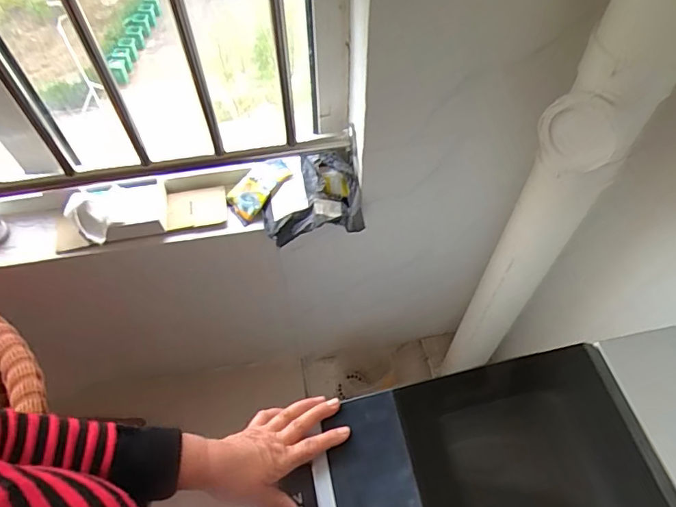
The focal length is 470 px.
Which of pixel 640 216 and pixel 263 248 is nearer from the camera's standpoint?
pixel 640 216

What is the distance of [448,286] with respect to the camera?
50.91 inches

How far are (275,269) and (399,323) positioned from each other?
0.492 metres

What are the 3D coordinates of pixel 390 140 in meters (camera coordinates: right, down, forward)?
(0.092, -0.200, 0.824)

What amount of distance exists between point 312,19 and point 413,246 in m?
0.567

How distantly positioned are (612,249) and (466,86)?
45.7 centimetres

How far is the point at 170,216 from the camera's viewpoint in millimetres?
985

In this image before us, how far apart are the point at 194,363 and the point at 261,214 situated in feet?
2.513

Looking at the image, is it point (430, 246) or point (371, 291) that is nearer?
point (430, 246)

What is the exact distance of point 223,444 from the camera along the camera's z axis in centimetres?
51.2

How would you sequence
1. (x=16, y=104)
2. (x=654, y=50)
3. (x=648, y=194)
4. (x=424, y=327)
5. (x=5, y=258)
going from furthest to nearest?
(x=424, y=327) → (x=5, y=258) → (x=648, y=194) → (x=16, y=104) → (x=654, y=50)

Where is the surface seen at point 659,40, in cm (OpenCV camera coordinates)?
(35.7, -23.6, 52.0)

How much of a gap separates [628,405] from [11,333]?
0.961 meters

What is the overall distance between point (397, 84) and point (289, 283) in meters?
0.641

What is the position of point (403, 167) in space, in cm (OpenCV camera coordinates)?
(12.6, -16.5, 89.9)

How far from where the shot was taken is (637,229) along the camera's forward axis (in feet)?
2.900

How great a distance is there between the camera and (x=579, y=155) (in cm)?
64.8

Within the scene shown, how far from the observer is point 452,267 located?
1219 millimetres

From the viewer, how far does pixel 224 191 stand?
1009 millimetres

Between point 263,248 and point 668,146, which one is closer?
point 668,146

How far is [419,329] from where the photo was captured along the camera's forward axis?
152.4 cm

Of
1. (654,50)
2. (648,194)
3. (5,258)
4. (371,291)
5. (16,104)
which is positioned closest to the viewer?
(654,50)

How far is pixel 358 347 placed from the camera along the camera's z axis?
1.571 metres
